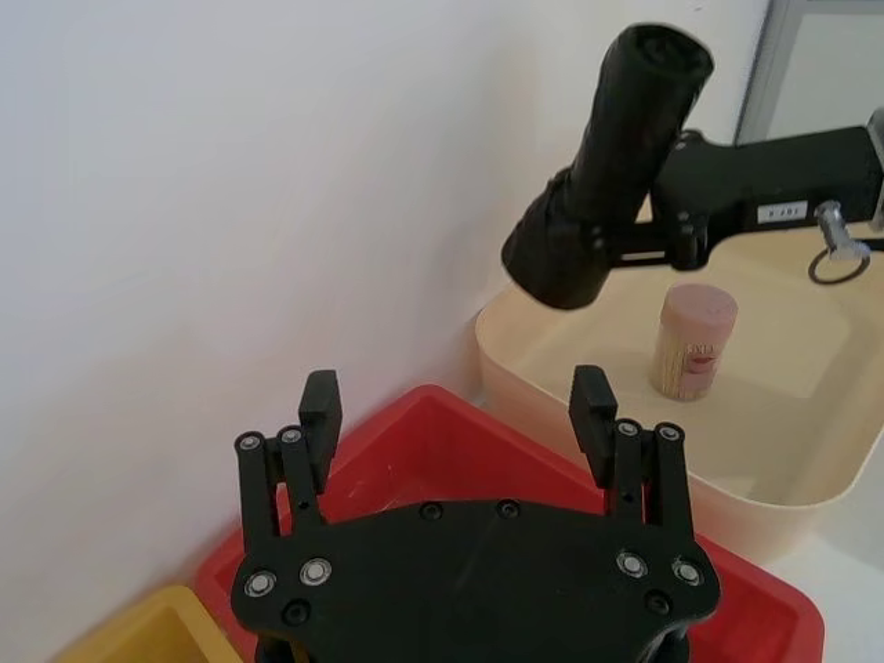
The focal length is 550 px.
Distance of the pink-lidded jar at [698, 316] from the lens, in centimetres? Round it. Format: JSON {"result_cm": 39}
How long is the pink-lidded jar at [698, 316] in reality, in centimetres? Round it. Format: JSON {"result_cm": 10}
